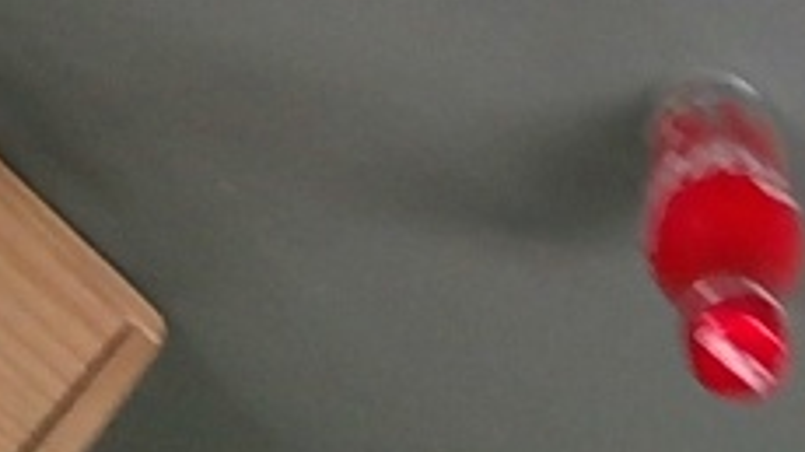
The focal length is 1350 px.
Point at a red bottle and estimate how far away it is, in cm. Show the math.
Location: (726, 229)
Edge pixels: (645, 238), (803, 238)
Size in pixels = 803 - 645 = 158 px
Real size: about 5.1 cm
Distance from the camera = focal length * real size / size in pixels = 1350 * 5.1 / 158 = 43.6 cm
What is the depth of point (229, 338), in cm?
59.4
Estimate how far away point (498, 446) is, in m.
0.60
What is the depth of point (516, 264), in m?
0.58
